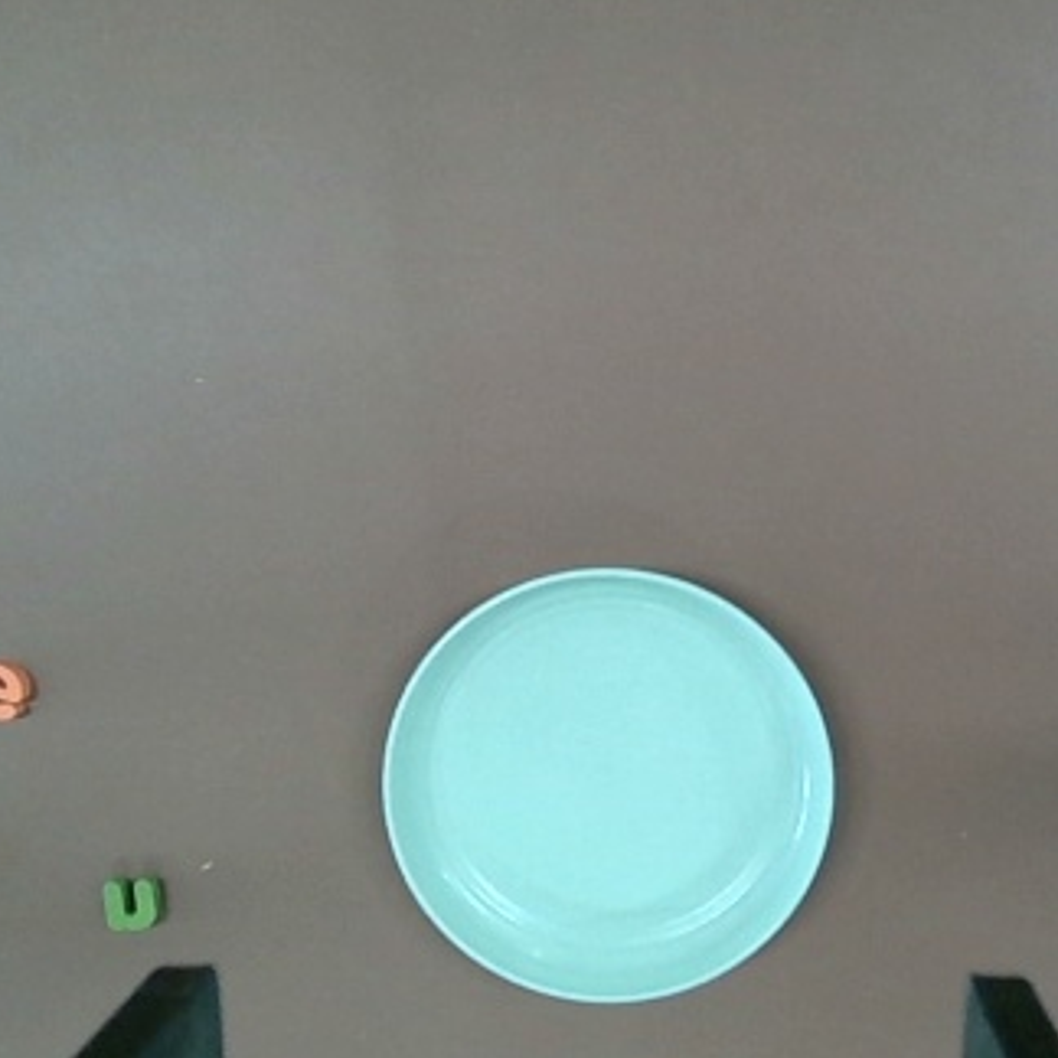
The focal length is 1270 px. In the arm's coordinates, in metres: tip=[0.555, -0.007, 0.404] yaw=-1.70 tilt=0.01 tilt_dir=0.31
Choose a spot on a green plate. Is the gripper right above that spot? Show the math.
Green plate: at (605, 782)
Where the gripper would land: (658, 588)
Offset right in the image ≈ -0.024 m
Offset up in the image ≈ -0.091 m
Image right, in the arm's axes = (cos(yaw), sin(yaw)) = (cos(-1.70), sin(-1.70)) = (-0.129, -0.992)
Image up, in the arm's axes = (-sin(yaw), cos(yaw)) = (0.992, -0.129)
Move = offset right * image right + offset up * image up = -0.024 * (-0.129, -0.992) + (-0.091) * (0.992, -0.129) = (-0.087, 0.036) m
Goal = tip + move = (0.555, -0.007) + (-0.087, 0.036) = (0.468, 0.029) m
Distance to move = sqrt((-0.087)^2 + 0.036^2) = 0.094 m
Lined up (within 0.02 m)? 0.094 >= 0.02, so no
